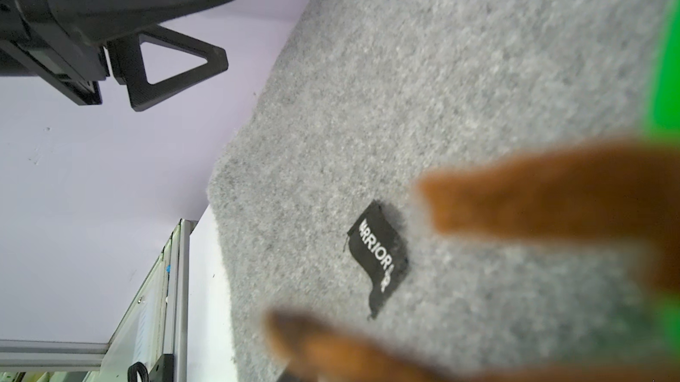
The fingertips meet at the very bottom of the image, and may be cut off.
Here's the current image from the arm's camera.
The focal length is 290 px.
Estimate how far from the lens the black label at column 376, row 244 is. Report lengths in metres.
0.111 m
how to center the jaws on the black label at column 376, row 244? left or right, up or down, how much
Report lengths in metres.
Right by 0.002 m / up by 0.025 m
